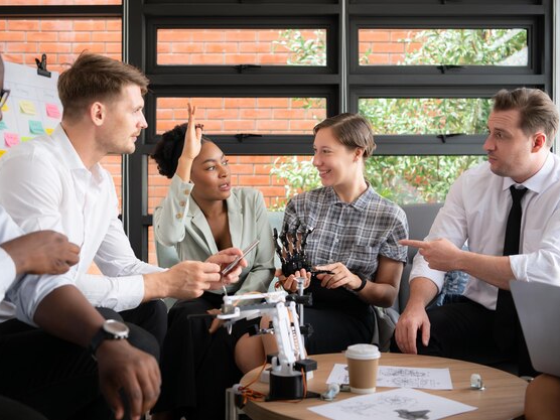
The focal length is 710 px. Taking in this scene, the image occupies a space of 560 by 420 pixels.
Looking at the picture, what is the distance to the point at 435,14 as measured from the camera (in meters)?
4.12

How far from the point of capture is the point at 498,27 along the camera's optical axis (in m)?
4.21

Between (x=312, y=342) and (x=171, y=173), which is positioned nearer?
(x=312, y=342)

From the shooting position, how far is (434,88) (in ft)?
13.8

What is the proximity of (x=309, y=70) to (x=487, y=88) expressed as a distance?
3.44 feet

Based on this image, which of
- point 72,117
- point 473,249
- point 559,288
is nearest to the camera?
point 559,288

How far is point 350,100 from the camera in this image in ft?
13.7

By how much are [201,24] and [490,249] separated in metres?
2.30

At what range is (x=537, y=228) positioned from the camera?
8.60ft

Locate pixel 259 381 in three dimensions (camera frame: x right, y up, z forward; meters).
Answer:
(-0.06, -0.47, 1.94)

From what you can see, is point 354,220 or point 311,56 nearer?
point 354,220

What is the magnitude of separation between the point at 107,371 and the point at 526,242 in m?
1.84

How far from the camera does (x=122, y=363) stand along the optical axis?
4.10 feet

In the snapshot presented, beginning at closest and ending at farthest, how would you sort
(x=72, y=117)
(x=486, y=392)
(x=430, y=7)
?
1. (x=486, y=392)
2. (x=72, y=117)
3. (x=430, y=7)

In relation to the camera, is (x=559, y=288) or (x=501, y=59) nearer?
(x=559, y=288)

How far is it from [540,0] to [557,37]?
0.24 meters

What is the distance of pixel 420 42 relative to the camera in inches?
166

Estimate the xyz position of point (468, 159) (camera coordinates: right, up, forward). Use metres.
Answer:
(1.12, 0.30, 4.23)

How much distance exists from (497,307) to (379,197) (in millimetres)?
709

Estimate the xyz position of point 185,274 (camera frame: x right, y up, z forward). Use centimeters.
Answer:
(-27, -19, 208)

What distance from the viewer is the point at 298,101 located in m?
4.22

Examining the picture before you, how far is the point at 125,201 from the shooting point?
13.4 feet

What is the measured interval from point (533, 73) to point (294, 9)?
1.44 meters
